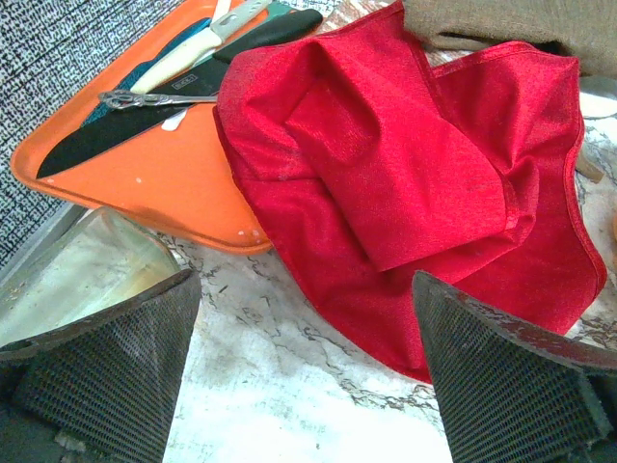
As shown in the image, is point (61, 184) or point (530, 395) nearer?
point (530, 395)

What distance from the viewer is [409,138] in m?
0.209

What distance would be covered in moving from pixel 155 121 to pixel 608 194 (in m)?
0.369

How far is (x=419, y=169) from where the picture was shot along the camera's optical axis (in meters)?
0.211

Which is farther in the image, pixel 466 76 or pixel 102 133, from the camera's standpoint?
pixel 102 133

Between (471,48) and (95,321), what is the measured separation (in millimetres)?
310

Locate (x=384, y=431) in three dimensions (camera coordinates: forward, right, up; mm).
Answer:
(194, 39, -103)

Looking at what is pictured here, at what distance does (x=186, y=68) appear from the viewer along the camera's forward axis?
355 millimetres

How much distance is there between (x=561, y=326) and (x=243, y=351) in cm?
18.4

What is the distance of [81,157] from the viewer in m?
0.288

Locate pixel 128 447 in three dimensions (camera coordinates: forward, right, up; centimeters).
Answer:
(9.5, -4.6, -5.5)

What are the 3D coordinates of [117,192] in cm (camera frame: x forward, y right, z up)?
(27.1, -13.8, 2.9)

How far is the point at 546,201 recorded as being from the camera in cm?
28.3

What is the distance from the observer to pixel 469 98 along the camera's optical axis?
0.866 feet

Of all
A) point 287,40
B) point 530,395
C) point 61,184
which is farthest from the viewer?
point 287,40

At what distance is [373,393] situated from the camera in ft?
0.671

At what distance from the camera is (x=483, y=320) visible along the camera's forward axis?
0.299 ft

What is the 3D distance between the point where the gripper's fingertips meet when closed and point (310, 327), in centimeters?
8.4

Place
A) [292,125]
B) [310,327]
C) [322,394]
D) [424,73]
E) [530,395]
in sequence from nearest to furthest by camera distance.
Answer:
[530,395] → [322,394] → [310,327] → [292,125] → [424,73]

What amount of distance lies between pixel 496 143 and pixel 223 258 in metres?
0.200

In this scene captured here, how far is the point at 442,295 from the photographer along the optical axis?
114 mm

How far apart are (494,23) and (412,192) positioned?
0.516 feet

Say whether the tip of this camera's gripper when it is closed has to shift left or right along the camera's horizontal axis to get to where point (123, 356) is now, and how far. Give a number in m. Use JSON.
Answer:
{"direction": "left", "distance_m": 0.039}

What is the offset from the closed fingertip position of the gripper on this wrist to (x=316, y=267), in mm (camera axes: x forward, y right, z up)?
(88, 12, -4)

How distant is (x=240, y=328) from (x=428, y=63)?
0.810 feet

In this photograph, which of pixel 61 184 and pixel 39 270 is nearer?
pixel 39 270

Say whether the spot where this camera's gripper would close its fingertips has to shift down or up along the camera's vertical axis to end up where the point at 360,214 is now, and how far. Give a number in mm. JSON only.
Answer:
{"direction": "up", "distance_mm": 29}
